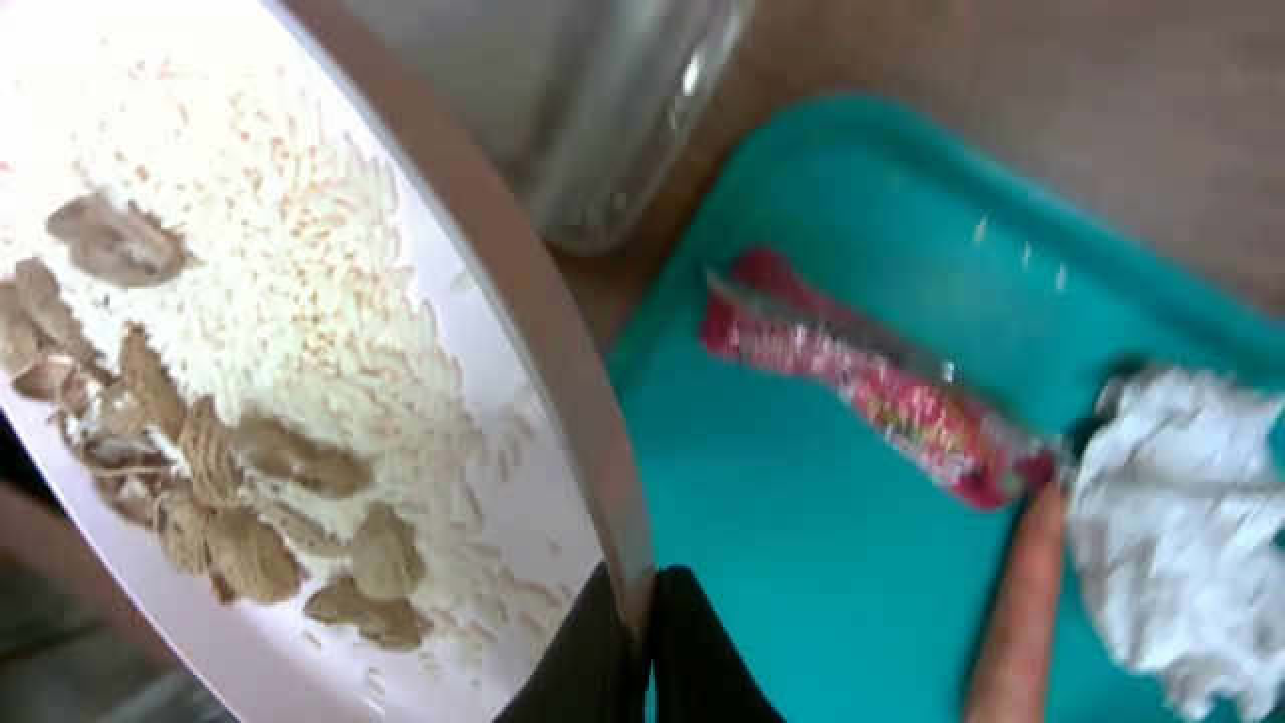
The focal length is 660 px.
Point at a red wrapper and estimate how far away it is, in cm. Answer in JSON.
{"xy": [984, 458], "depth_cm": 24.0}
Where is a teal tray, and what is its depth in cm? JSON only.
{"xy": [846, 561], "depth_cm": 27.8}
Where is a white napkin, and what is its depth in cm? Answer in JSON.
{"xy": [1175, 519], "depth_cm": 21.5}
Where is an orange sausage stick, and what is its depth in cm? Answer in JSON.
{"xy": [1010, 671], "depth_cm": 25.0}
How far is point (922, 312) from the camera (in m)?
0.25
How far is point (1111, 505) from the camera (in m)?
0.23
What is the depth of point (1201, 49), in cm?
21.3
